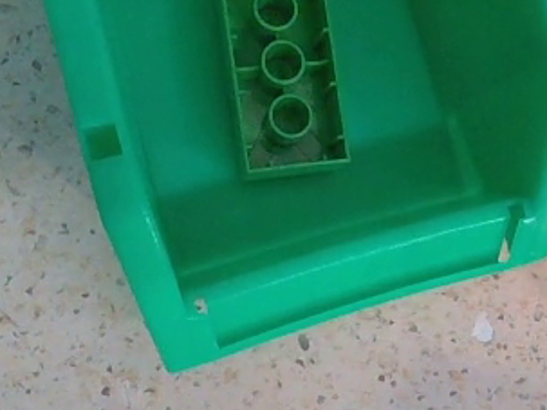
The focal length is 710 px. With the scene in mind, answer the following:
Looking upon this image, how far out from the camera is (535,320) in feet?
0.787

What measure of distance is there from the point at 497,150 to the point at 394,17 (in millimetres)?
60

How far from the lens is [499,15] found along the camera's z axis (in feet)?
0.628

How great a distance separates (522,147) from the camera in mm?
197

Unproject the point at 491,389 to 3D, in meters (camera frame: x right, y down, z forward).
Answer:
(0.076, 0.064, 0.235)

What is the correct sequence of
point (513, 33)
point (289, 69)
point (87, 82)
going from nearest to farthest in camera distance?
point (87, 82), point (513, 33), point (289, 69)

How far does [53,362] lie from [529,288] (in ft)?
0.530

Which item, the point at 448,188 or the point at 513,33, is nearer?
the point at 513,33

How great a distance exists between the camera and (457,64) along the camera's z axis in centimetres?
22.5

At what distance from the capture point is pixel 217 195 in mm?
227

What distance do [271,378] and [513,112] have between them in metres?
0.111

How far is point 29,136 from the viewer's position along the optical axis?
0.742 feet

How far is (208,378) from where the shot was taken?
0.736 feet

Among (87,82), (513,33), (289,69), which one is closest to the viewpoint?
(87,82)

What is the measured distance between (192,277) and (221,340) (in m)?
0.019

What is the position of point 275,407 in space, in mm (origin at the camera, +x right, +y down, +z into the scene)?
(1, 66, 226)

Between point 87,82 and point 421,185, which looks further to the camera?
point 421,185

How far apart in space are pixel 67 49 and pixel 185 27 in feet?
0.276

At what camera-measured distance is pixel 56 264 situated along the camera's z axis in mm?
223

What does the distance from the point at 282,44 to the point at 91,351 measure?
110mm

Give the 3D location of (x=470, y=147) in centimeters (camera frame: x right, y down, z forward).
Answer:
(6.5, -1.9, 23.0)

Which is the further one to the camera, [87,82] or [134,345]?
[134,345]

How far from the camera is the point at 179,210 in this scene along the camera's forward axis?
22.5 cm
